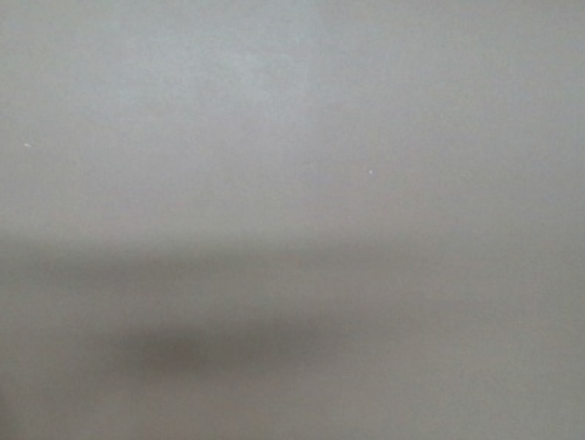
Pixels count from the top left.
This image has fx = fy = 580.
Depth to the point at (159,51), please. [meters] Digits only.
0.533

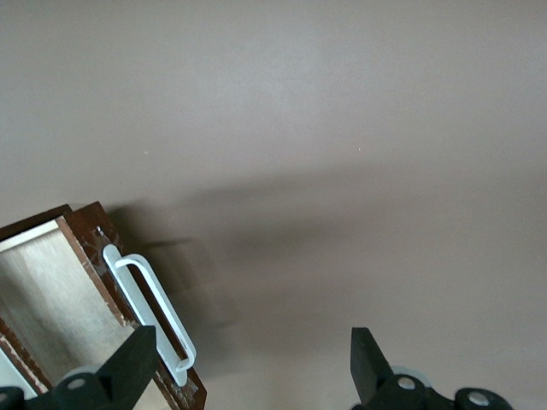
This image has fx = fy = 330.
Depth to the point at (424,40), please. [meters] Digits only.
0.471

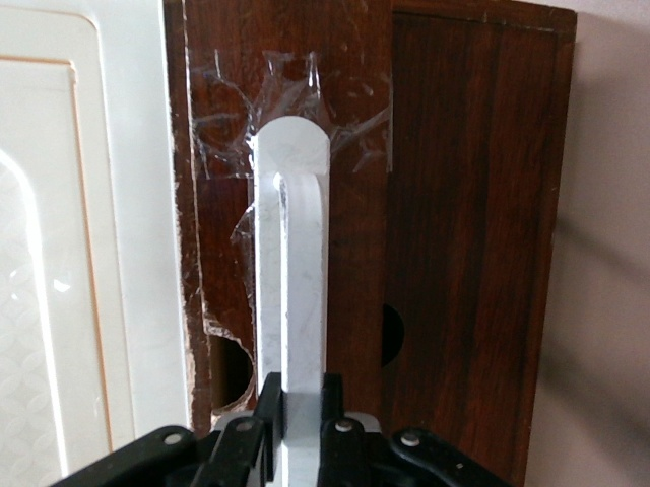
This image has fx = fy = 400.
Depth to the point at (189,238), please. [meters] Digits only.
0.160

